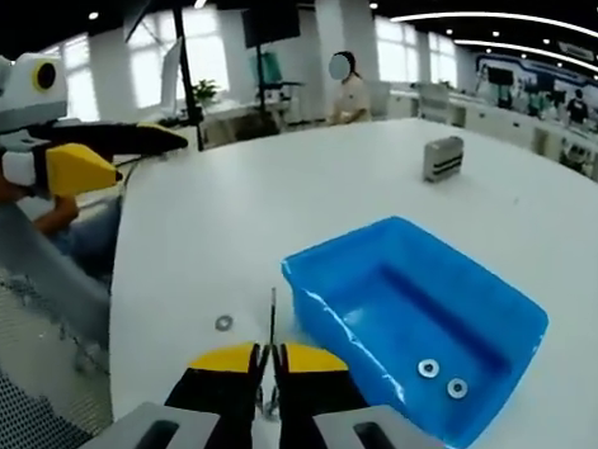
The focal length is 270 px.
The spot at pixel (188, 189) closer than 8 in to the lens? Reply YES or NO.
NO.
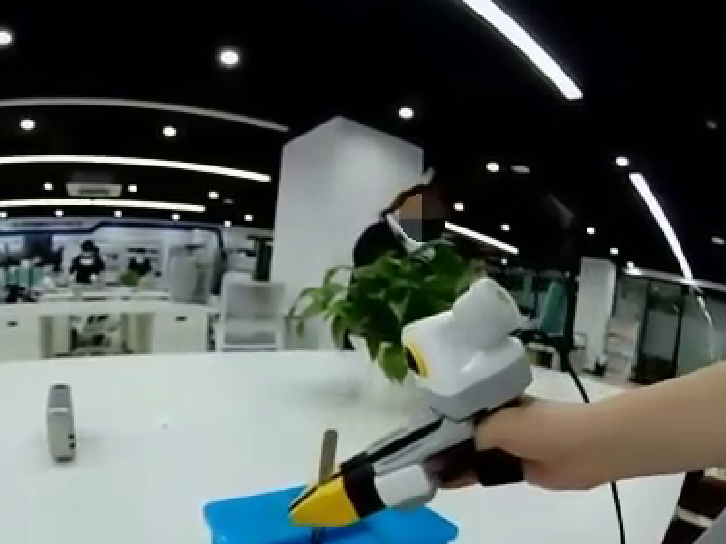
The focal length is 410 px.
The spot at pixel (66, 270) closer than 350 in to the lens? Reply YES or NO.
YES.
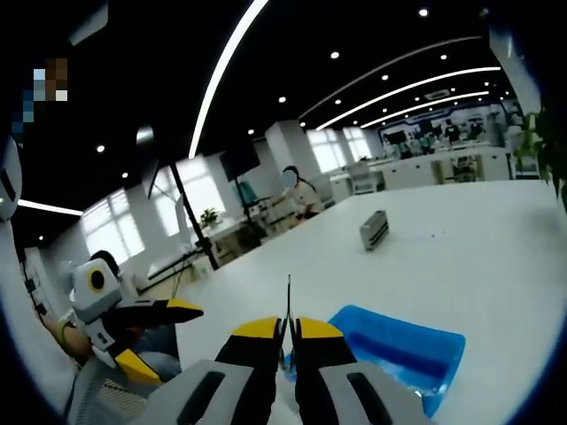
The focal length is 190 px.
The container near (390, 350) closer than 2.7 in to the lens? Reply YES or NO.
NO.
